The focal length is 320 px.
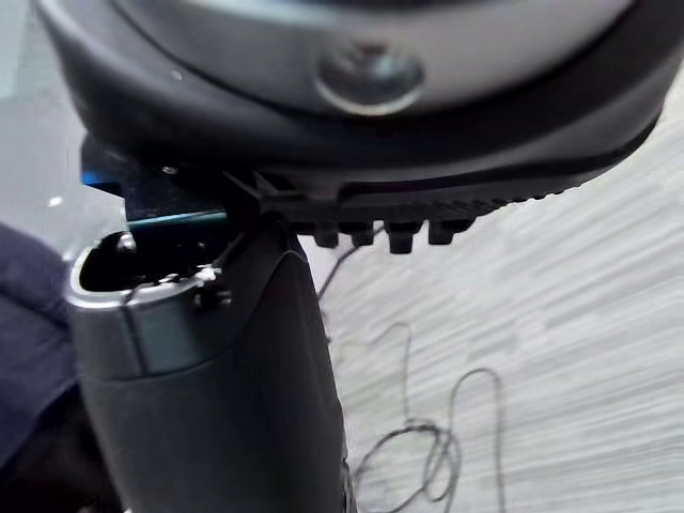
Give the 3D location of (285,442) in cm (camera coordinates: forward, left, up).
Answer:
(6.2, 1.2, -3.5)

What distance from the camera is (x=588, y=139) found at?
6.3 centimetres

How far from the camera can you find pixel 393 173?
2.55 inches

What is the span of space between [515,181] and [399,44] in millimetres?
38

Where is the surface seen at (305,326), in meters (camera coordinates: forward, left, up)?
(0.073, 0.010, -0.015)

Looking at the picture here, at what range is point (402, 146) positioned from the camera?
0.061 meters

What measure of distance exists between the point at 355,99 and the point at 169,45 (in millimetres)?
29

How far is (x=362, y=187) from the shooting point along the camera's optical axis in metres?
0.069

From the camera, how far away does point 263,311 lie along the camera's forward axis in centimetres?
6.0

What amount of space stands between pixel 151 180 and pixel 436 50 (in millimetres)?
55

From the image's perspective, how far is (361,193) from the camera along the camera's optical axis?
73 millimetres

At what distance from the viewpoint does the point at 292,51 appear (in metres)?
0.050

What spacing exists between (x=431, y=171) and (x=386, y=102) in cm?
1.6

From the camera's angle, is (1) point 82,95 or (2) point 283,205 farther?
(2) point 283,205

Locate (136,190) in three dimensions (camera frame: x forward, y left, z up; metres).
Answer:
(0.061, 0.040, 0.013)

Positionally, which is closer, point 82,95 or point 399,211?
point 82,95

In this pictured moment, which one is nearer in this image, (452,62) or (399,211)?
(452,62)

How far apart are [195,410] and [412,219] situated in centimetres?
6.4

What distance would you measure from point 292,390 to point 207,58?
6.0 cm

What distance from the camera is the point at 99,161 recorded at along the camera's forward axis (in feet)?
0.206

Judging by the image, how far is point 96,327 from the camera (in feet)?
0.164
